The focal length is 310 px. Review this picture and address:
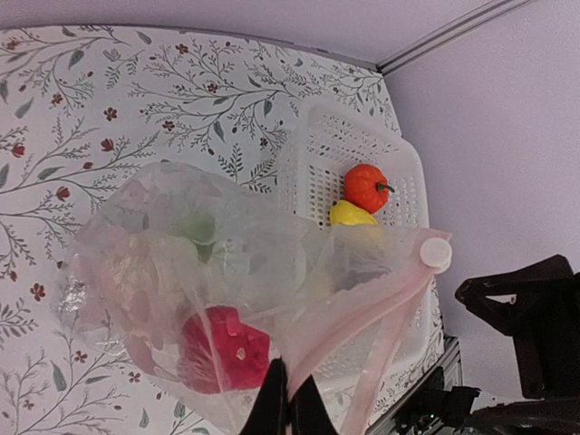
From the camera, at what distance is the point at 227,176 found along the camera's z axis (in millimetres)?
387

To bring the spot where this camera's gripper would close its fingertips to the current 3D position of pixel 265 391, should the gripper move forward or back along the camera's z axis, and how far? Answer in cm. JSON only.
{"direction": "back", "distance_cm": 2.2}

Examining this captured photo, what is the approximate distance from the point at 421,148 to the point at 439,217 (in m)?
0.173

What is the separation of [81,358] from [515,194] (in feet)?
2.556

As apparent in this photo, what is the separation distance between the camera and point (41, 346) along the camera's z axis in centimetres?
22.2

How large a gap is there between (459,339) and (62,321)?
33.53 inches

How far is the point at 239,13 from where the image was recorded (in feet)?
1.342

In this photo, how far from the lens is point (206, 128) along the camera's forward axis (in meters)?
0.381

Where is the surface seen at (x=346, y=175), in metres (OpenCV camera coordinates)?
(0.095, -0.061, 0.485)

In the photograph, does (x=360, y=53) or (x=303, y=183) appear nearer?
(x=303, y=183)

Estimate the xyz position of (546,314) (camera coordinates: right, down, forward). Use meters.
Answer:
(0.171, 0.066, 0.146)

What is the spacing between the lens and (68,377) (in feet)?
0.759

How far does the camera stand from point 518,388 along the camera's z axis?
549 millimetres

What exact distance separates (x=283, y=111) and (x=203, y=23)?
0.194 meters

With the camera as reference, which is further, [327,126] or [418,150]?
[418,150]

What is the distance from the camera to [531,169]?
1.634ft

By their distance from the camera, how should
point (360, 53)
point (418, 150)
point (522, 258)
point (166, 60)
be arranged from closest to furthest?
point (166, 60) < point (522, 258) < point (360, 53) < point (418, 150)

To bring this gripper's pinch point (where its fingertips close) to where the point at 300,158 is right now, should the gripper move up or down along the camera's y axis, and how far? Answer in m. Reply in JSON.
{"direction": "up", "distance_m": 0.111}

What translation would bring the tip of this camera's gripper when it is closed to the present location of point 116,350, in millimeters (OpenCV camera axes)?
(-179, 92, 176)

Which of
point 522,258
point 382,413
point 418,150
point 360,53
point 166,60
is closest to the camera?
point 166,60

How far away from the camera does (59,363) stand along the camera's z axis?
229mm

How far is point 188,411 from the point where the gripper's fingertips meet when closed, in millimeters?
295

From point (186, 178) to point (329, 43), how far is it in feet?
1.415

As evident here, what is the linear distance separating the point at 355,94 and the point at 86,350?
2.030 feet

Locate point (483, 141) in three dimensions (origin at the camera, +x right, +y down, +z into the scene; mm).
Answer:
(431, -158, 573)

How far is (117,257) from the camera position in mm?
281

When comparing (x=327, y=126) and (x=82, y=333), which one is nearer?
(x=82, y=333)
